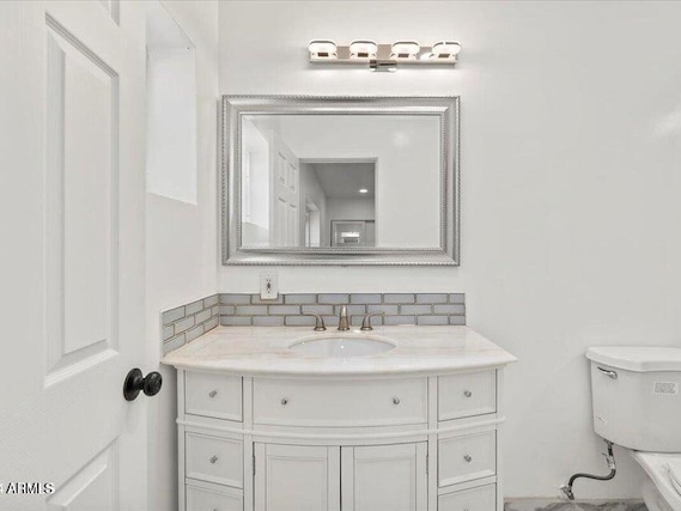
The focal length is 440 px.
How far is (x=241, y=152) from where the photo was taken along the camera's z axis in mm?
2019

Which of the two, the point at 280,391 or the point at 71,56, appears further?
the point at 280,391

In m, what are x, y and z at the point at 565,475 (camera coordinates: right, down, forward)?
(1.02, 1.00, 1.96)

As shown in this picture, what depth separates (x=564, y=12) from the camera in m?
1.96

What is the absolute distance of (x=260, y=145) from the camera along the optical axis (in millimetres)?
2022

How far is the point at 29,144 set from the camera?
0.64 meters

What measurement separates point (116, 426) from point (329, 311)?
1187 mm

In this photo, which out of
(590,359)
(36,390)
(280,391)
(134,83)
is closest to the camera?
(36,390)

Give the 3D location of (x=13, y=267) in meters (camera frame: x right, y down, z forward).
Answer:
(-0.44, 0.02, 0.61)

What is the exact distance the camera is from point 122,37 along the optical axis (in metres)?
0.90

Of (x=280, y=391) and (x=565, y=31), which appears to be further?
(x=565, y=31)

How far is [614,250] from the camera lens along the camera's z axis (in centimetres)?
194

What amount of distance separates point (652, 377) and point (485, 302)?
27.7 inches

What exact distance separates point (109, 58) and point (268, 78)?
4.08ft

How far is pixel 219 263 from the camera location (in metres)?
2.02

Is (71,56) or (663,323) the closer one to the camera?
(71,56)

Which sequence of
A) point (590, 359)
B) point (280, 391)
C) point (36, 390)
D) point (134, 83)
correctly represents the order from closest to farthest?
point (36, 390) < point (134, 83) < point (280, 391) < point (590, 359)

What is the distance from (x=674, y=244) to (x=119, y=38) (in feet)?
7.33

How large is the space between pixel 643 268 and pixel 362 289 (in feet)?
4.16

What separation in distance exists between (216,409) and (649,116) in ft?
7.11

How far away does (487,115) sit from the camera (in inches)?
77.4

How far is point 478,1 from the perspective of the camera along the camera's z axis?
1.97 metres

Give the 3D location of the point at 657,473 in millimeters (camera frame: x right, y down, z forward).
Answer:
(1191, 817, 1612)
